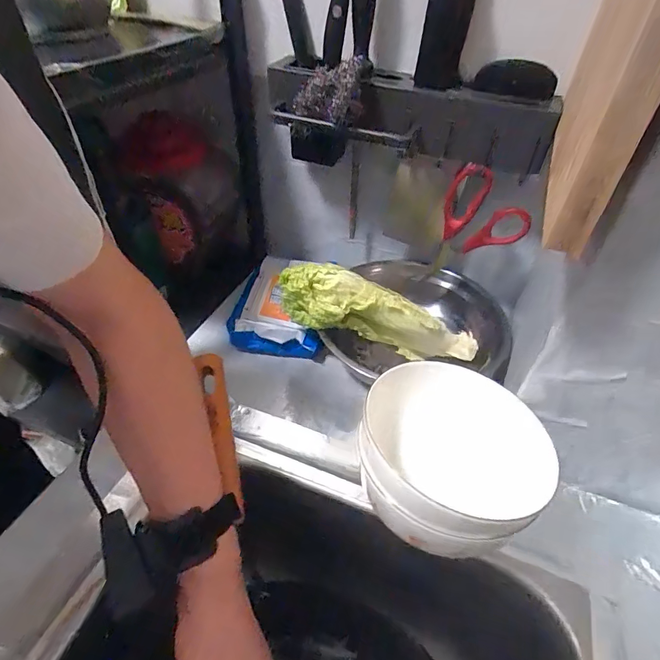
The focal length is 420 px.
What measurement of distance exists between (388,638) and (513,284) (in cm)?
43.6

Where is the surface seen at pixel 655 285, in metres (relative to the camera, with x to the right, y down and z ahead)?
(0.204, -0.028, 0.263)

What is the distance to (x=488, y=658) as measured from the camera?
0.36 meters

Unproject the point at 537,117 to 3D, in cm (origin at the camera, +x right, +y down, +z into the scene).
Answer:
(19.7, -20.2, 39.9)

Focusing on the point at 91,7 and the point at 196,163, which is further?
the point at 196,163

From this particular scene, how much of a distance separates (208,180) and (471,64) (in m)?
0.41

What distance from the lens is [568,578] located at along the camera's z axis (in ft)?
1.15

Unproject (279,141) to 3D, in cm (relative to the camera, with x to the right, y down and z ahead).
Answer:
(-6.5, -24.2, 54.1)

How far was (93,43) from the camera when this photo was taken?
15.34 inches

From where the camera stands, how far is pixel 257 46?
0.51 m

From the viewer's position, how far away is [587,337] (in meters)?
0.31

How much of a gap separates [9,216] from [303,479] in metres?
0.31

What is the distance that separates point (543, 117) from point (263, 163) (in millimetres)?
351

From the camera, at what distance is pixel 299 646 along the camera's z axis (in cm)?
40.9

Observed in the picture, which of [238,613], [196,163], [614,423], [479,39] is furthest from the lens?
[196,163]

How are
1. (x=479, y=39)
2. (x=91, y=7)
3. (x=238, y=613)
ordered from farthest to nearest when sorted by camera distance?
1. (x=479, y=39)
2. (x=91, y=7)
3. (x=238, y=613)

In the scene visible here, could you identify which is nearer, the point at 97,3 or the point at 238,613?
the point at 238,613

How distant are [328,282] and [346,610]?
1.072 ft

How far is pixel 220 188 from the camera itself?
622 millimetres

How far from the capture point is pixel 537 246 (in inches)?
20.19

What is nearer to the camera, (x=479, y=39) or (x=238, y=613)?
(x=238, y=613)

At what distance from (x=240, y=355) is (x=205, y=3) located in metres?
0.42

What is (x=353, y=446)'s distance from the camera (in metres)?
0.44
